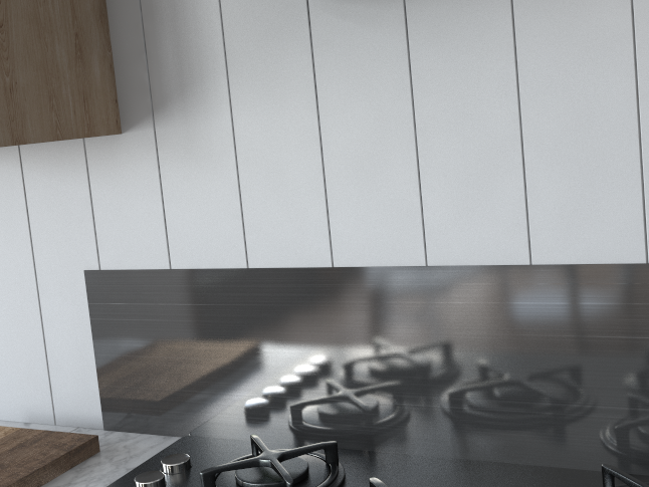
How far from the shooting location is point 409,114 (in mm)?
1283

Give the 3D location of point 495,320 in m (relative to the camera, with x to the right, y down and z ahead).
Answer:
(0.25, 0.11, 1.28)

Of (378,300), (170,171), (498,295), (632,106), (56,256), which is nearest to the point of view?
(632,106)

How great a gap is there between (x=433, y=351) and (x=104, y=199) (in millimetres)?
635

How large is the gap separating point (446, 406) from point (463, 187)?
1.08 feet

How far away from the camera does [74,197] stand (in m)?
1.58

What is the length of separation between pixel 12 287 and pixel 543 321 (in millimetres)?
992

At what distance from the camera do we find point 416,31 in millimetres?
1256

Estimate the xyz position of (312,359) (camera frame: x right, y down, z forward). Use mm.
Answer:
(-18, 185, 1422)

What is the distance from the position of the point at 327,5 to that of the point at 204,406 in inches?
27.6

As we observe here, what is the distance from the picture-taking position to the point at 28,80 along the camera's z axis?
131cm

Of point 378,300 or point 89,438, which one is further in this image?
point 89,438

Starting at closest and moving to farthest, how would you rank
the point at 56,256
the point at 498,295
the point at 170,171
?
the point at 498,295 < the point at 170,171 < the point at 56,256

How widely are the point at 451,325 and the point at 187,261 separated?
47 cm

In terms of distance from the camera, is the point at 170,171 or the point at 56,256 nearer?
the point at 170,171

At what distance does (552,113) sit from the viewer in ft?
3.92

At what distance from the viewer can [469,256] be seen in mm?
1282

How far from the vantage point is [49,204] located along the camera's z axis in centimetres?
160

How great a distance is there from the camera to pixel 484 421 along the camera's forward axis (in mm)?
1315

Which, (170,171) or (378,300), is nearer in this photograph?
(378,300)

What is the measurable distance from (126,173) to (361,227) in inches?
17.4

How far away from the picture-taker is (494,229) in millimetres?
1259

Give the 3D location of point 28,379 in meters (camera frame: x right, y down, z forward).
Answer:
(-0.56, 0.26, 1.70)
